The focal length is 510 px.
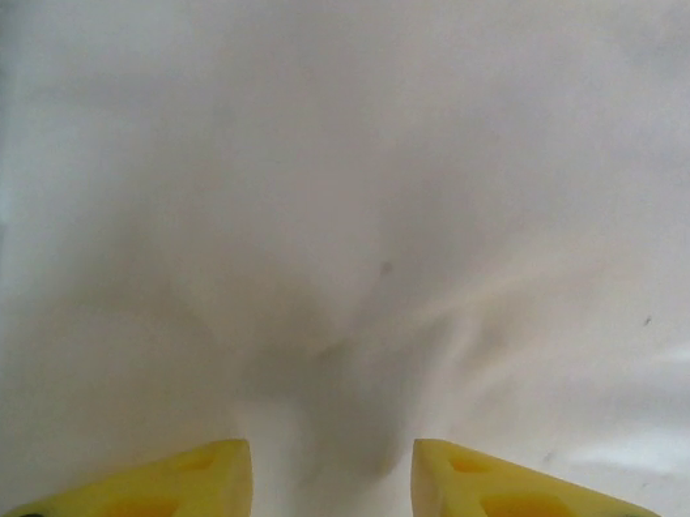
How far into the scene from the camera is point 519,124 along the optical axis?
97mm

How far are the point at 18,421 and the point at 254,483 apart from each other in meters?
0.04

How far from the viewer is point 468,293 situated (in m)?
0.10

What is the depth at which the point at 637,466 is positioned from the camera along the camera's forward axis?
135mm

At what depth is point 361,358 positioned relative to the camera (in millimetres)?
101

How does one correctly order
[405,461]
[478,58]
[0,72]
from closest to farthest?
[0,72], [478,58], [405,461]

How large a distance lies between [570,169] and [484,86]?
0.03 meters

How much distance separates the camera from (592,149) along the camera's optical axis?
0.10 meters

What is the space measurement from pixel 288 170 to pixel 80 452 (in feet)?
0.21

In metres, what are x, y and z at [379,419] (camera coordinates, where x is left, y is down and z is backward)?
(-0.007, 0.034, -0.107)

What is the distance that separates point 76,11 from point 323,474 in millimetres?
94

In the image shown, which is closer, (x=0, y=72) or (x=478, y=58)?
(x=0, y=72)

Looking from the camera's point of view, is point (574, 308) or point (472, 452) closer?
point (472, 452)

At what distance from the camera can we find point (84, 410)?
0.287 ft

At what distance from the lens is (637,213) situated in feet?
0.37

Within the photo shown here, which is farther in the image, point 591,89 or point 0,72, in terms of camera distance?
point 591,89

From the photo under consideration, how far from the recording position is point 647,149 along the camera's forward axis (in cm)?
10.8

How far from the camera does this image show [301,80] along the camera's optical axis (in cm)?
8.3

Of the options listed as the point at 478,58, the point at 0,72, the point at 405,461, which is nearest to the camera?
the point at 0,72

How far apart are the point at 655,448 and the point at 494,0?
118 mm

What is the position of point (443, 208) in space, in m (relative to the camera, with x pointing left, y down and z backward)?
(-0.018, -0.009, -0.098)

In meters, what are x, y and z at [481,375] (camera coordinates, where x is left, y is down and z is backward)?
(-0.029, 0.025, -0.111)

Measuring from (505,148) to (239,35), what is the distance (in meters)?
0.05
